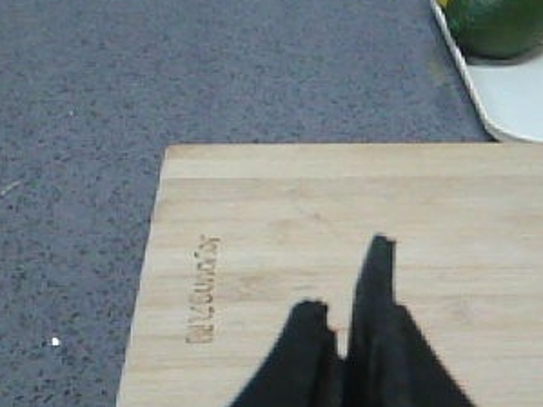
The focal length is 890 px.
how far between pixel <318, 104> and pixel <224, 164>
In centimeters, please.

Approximately 11.6cm

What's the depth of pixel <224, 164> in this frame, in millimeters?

Approximately 452mm

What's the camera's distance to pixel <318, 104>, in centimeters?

Approximately 54.6cm

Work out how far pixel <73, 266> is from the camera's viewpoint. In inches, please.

Approximately 16.2in

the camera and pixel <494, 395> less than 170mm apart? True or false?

False

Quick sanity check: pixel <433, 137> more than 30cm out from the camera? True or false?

True

